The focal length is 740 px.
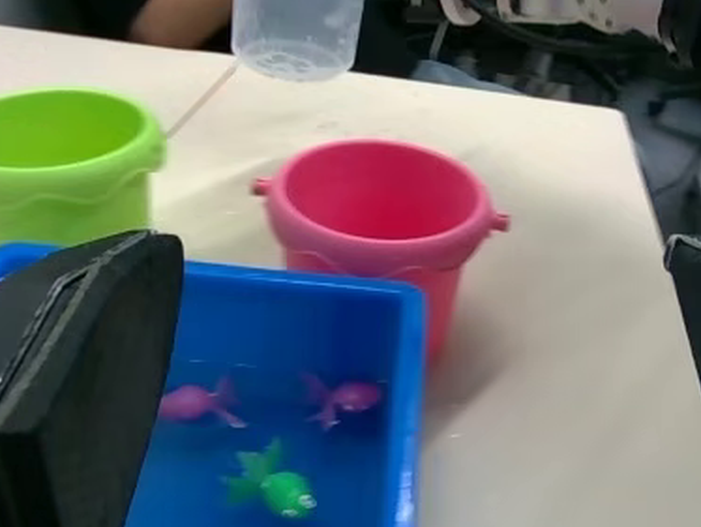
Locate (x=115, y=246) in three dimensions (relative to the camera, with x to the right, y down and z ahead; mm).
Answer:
(-26, -2, 85)

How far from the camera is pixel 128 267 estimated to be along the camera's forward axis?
81 mm

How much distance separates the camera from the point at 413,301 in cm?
32.7

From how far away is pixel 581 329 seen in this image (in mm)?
420

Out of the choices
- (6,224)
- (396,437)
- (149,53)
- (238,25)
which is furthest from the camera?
(149,53)

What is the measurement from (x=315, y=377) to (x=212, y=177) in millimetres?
224

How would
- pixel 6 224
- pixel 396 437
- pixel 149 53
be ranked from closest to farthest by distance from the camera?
pixel 396 437, pixel 6 224, pixel 149 53

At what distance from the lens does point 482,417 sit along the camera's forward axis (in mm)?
363

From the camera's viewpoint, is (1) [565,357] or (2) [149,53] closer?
(1) [565,357]

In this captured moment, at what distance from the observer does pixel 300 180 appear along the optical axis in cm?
41.0

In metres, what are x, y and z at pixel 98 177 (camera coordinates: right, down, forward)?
(-0.126, -0.043, 0.375)

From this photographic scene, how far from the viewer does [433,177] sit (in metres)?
0.413

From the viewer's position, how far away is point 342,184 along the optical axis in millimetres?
432

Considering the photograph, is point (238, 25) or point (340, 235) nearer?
point (340, 235)

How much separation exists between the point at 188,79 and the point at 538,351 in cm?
47.1

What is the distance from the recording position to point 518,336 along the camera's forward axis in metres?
0.415

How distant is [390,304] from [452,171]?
105 mm

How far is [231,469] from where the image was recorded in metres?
0.316

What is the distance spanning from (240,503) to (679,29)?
33.6 centimetres

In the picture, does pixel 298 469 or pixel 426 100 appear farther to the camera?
pixel 426 100

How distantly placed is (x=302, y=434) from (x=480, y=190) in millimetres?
151

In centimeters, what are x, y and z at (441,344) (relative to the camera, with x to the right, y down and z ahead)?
(4.8, 4.3, 39.4)

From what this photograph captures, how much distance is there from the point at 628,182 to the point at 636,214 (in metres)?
0.052
